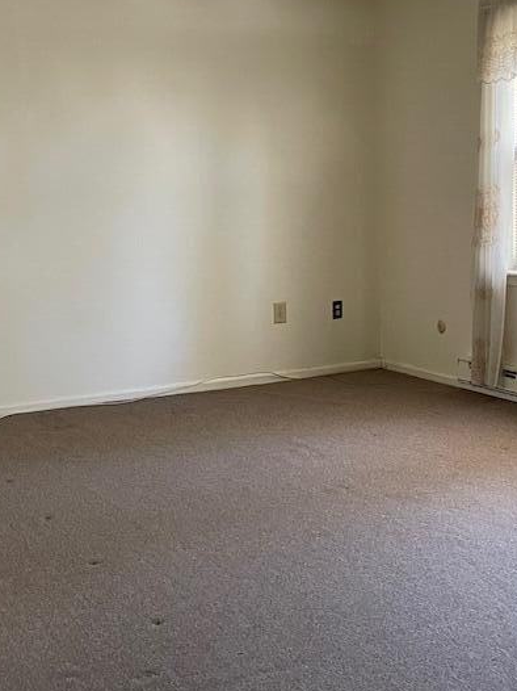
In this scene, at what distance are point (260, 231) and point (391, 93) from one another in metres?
1.10

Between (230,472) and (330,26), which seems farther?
(330,26)

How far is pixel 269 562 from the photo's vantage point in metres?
3.40

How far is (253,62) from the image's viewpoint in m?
5.73

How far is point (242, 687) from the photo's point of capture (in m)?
2.62

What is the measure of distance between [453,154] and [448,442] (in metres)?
1.71

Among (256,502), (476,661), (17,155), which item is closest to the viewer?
(476,661)

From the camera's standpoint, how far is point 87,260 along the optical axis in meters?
5.45

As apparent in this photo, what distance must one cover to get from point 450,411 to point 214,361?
4.49 feet

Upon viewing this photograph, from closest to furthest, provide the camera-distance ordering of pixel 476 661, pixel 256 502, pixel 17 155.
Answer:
pixel 476 661, pixel 256 502, pixel 17 155

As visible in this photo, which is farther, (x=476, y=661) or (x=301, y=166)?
(x=301, y=166)

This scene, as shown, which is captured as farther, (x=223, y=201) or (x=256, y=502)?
(x=223, y=201)

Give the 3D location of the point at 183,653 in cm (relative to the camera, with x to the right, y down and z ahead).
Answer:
(-20, 81, 281)

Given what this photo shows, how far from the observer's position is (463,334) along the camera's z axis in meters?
5.70

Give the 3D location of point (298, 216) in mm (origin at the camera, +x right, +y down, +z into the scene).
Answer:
(226, -729, 5981)

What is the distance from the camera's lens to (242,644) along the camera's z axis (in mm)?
2853

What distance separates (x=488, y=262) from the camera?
5321mm

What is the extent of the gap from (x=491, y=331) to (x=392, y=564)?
88.8 inches

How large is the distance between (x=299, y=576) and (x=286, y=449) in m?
1.39

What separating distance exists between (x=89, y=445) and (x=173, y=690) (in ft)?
7.44

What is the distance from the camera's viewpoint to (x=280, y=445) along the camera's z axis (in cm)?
472

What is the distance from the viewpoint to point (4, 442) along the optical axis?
4.86 m

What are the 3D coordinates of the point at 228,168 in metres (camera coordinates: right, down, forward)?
(-0.16, -0.96, 5.74)
